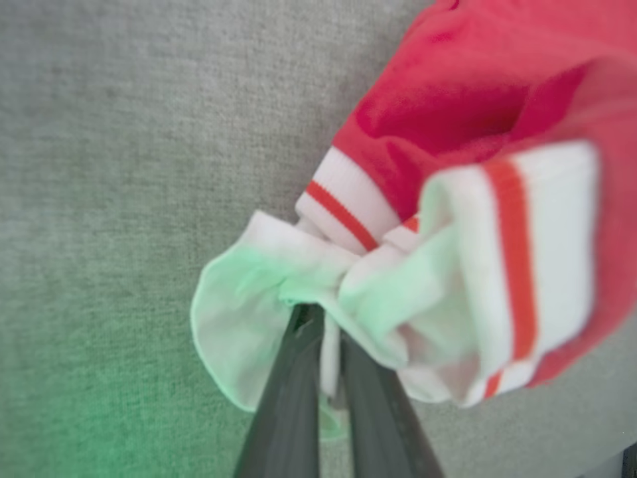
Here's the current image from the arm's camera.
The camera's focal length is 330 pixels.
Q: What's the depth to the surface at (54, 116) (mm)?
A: 87 millimetres.
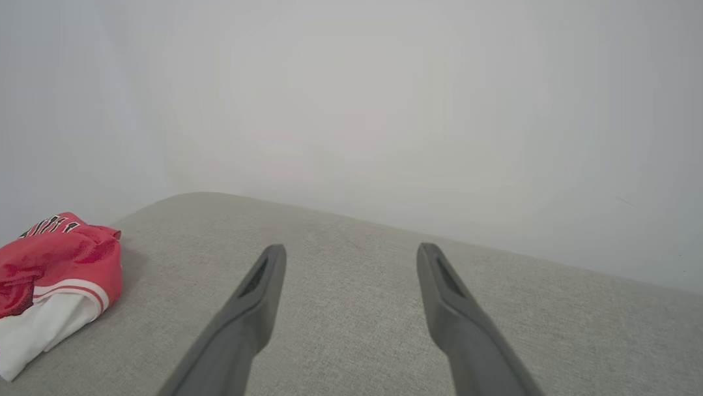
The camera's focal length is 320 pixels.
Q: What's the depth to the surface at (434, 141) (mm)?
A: 503 millimetres.
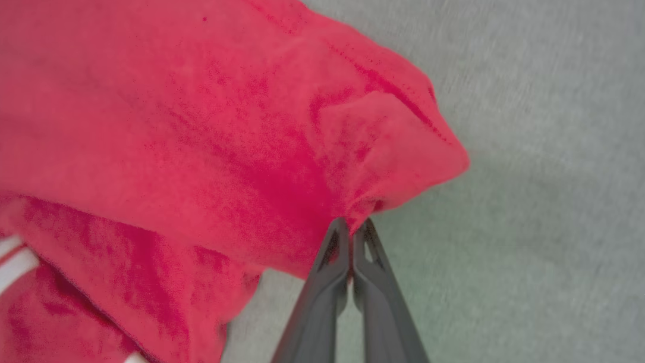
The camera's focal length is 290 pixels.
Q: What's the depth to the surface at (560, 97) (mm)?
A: 152 millimetres.
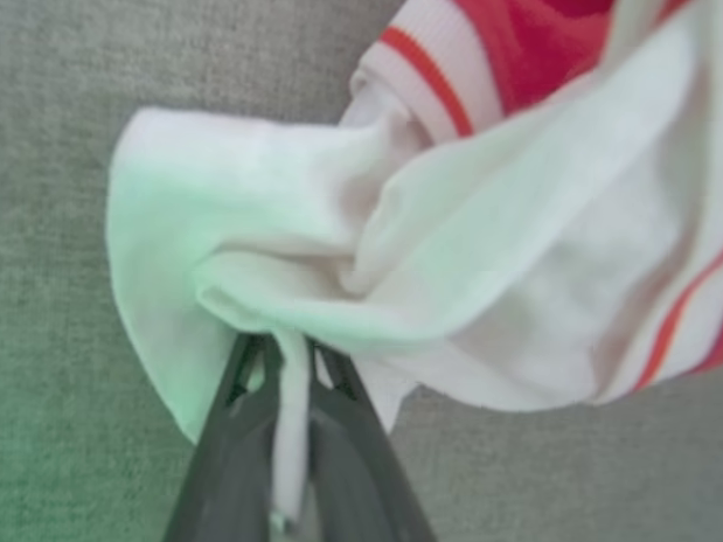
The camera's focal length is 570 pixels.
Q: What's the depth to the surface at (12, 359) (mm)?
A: 96 millimetres.
